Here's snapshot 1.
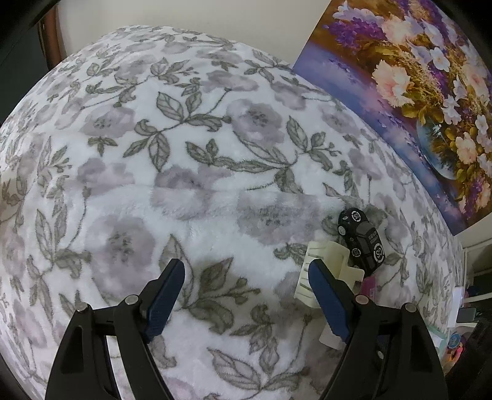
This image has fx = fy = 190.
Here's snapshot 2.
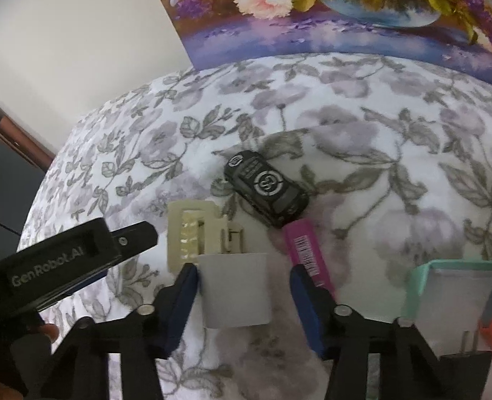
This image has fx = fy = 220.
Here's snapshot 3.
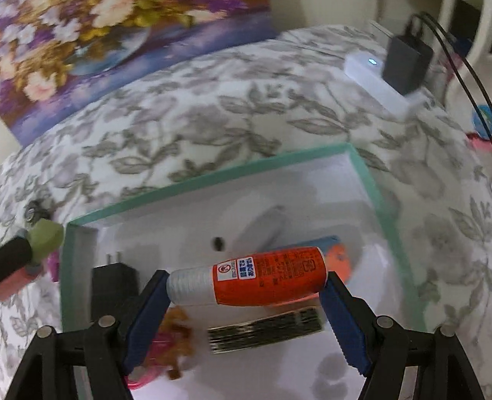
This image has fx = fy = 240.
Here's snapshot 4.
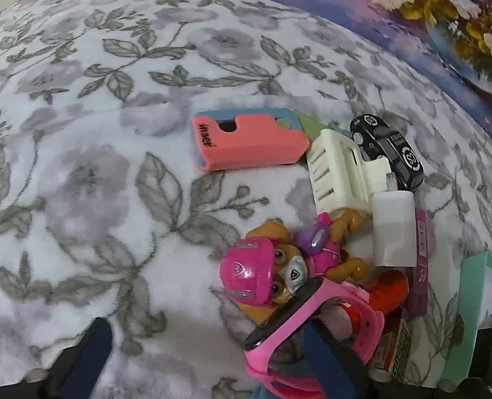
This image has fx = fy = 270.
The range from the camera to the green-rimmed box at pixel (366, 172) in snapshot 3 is 17.5 cm.
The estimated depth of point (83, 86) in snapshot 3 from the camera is 32.4 cm.
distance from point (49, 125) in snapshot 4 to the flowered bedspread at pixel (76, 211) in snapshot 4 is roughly 8.5 cm
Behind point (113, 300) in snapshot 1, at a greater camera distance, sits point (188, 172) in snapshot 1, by 4.6 cm.
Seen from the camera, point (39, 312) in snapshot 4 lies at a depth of 10.7 cm.
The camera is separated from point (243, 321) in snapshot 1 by 12.7 cm.
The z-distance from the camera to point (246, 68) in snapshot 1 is 22.0 cm.
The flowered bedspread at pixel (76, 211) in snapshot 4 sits 13.6 cm from the camera.
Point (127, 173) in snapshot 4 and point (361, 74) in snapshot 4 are 25.0 cm apart.
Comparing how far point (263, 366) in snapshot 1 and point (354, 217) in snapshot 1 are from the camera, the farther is point (354, 217) in snapshot 1.
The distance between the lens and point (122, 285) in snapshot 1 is 11.2 cm.
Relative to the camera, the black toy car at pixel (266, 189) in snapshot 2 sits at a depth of 14.0 cm.
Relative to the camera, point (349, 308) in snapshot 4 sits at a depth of 12.0 cm.
